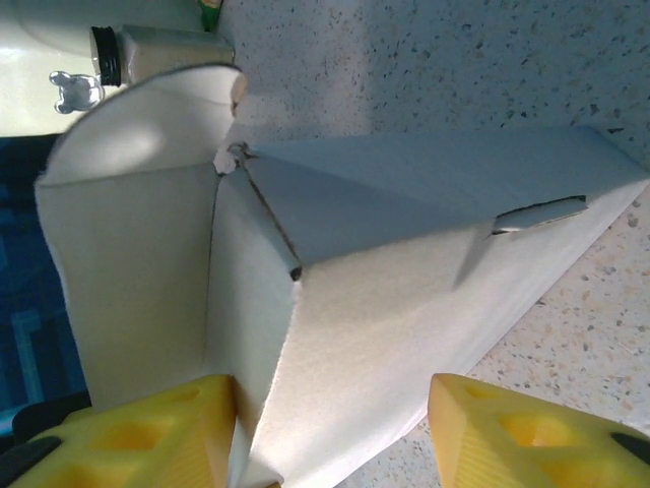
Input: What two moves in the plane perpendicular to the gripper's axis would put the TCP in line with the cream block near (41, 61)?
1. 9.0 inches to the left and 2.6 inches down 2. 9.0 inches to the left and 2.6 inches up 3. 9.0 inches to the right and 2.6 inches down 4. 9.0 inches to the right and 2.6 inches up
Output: 2
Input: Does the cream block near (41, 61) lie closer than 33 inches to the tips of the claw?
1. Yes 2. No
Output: 1
